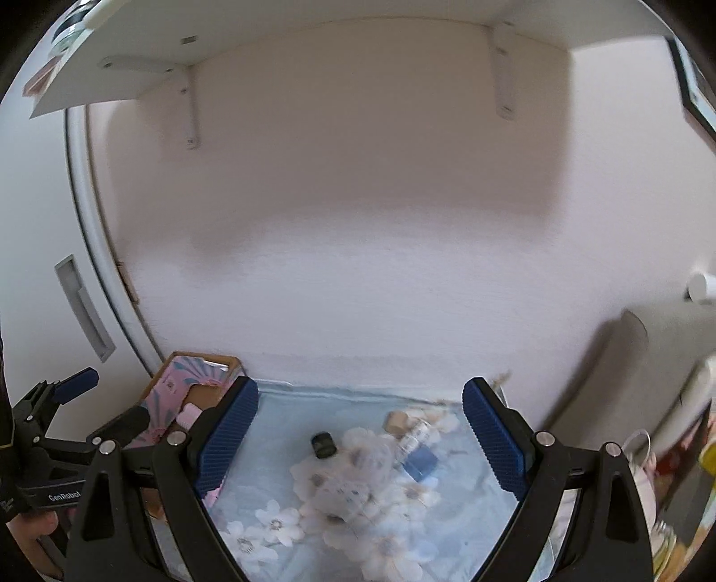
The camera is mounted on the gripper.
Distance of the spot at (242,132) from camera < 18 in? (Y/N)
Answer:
Y
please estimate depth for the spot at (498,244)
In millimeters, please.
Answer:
300 mm
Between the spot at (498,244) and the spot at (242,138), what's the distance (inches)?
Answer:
13 in
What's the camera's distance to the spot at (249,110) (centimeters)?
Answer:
25 cm
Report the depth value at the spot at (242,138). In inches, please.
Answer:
11 in
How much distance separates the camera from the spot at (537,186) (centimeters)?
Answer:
25 cm
